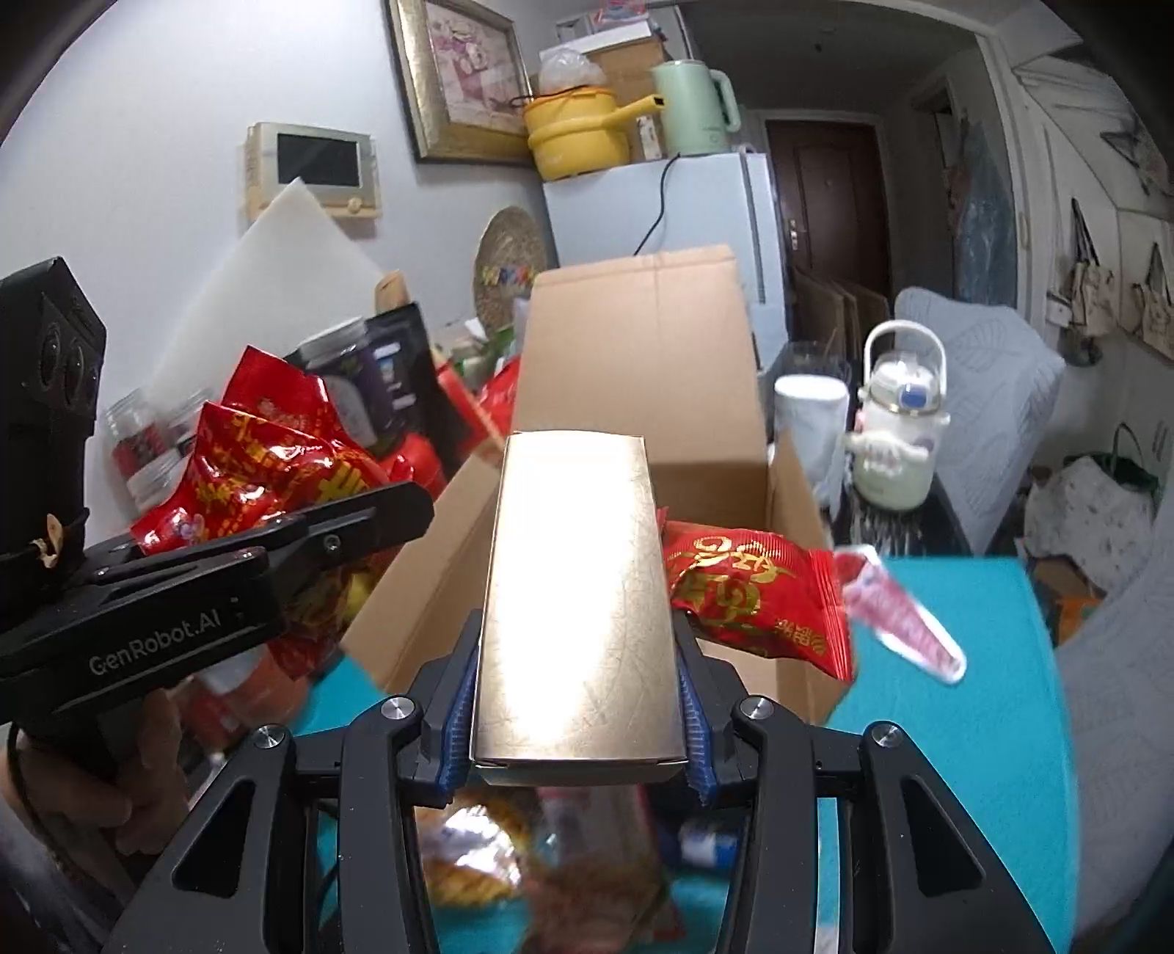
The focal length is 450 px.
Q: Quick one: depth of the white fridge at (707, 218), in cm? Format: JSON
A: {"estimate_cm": 78.9}
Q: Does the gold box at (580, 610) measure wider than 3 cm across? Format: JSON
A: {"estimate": true}
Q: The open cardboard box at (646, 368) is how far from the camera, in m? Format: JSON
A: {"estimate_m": 0.397}
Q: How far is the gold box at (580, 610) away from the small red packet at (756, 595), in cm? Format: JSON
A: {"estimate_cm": 5.0}
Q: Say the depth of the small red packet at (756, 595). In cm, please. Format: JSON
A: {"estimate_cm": 11.5}
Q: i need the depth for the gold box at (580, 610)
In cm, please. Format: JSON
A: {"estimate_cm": 10.0}
